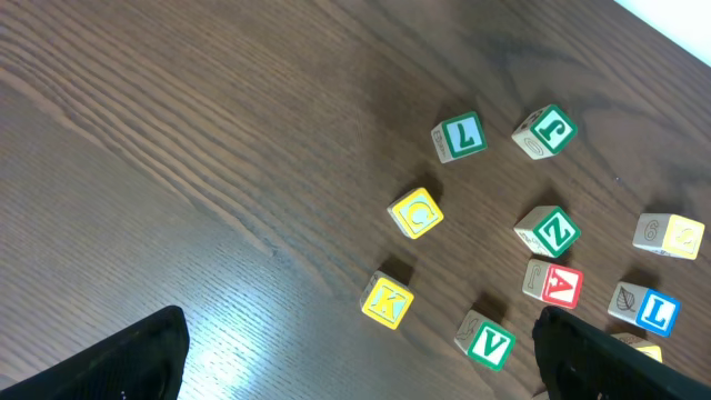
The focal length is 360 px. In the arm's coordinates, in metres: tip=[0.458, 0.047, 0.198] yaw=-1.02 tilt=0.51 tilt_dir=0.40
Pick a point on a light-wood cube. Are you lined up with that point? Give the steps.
Light-wood cube: pixel (547, 229)
Where the gripper would land: (336, 253)
Gap right in the image: about 0.163 m
Gap up in the image: about 0.022 m
Image right, in the arm's axes = (cos(yaw), sin(yaw)) = (cos(-1.02), sin(-1.02)) = (0.523, -0.852)
Image up, in the arm's axes = (-sin(yaw), cos(yaw)) = (0.852, 0.523)
Move = gap right * image right + gap up * image up = 0.163 * (0.523, -0.852) + 0.022 * (0.852, 0.523) = (0.104, -0.127) m
New position = tip + move = (0.458, 0.047) + (0.104, -0.127) = (0.562, -0.080) m
Distance to move = sqrt(0.104^2 + (-0.127)^2) = 0.164 m
Lined up (within 0.02 m)? 0.164 >= 0.02, so no
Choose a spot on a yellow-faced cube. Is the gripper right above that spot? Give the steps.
Yellow-faced cube: pixel (416, 212)
Where the gripper would land: (336, 253)
Gap right in the image: about 0.060 m
Gap up in the image: about 0.034 m
Image right, in the arm's axes = (cos(yaw), sin(yaw)) = (cos(-1.02), sin(-1.02)) = (0.523, -0.852)
Image up, in the arm's axes = (-sin(yaw), cos(yaw)) = (0.852, 0.523)
Move = gap right * image right + gap up * image up = 0.060 * (0.523, -0.852) + 0.034 * (0.852, 0.523) = (0.060, -0.033) m
New position = tip + move = (0.458, 0.047) + (0.060, -0.033) = (0.518, 0.014) m
Distance to move = sqrt(0.060^2 + (-0.033)^2) = 0.068 m
Lined up (within 0.02 m)? 0.068 >= 0.02, so no
